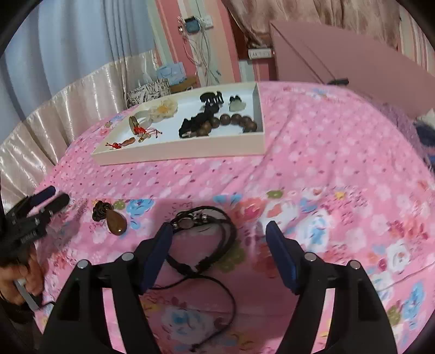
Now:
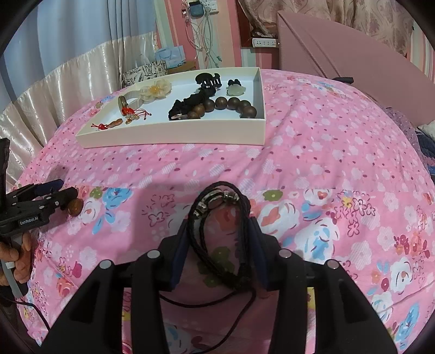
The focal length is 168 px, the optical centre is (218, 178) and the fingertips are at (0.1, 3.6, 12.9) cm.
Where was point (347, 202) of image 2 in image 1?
[340, 196]
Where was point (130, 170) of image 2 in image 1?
[149, 184]
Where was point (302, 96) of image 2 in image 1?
[297, 106]
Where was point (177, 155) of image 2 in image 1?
[191, 168]
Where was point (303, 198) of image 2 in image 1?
[300, 196]
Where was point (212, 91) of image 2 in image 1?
[216, 109]
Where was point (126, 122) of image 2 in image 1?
[139, 140]
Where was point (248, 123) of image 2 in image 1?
[250, 137]
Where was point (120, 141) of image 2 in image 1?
[136, 158]
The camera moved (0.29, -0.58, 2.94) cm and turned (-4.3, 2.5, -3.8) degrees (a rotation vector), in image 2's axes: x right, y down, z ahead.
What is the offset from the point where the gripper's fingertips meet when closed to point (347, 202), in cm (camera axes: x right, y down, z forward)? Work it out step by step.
Match in image 1: (340, 196)
Lens distortion: too large to triangulate
Depth ~ 11.7 cm
Right of the camera ~ 11.7 cm
Down from the camera ~ 2.1 cm
Offset = (right, down, depth) - fingertips = (11.7, 2.1, 11.7) - (0.1, 3.6, 12.9) = (11.6, -1.5, -1.2) cm
Would the fingertips close on that exact spot? no
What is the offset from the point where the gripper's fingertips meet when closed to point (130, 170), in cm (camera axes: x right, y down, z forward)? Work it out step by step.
Match in image 1: (149, 184)
Lens distortion: too large to triangulate
Depth ~ 18.1 cm
Right of the camera ~ -10.5 cm
Down from the camera ~ -1.0 cm
Offset = (right, down, depth) - fingertips = (-10.5, -1.0, 18.1) - (0.1, 3.6, 12.9) = (-10.6, -4.6, 5.2) cm
Would the fingertips close on that exact spot? no
